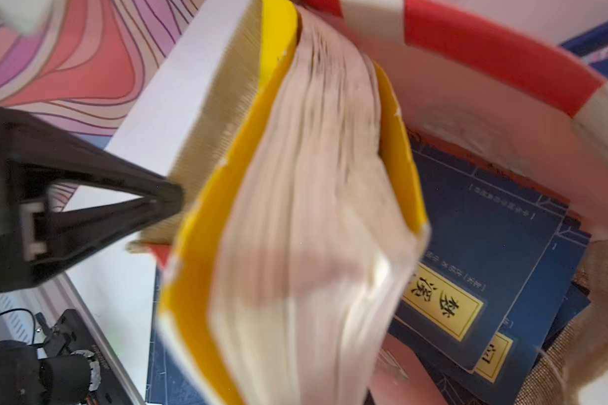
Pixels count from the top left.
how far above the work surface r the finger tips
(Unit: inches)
11

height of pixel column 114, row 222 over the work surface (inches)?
10

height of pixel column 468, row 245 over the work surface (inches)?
5

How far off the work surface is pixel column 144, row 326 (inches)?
0

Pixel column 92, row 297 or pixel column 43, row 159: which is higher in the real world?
pixel column 43, row 159

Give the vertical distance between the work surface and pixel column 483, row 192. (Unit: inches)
5

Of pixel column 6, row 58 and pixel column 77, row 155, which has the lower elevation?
pixel column 6, row 58

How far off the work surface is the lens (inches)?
15

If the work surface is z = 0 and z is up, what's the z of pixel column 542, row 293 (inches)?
5

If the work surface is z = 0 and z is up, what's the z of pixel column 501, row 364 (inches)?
5

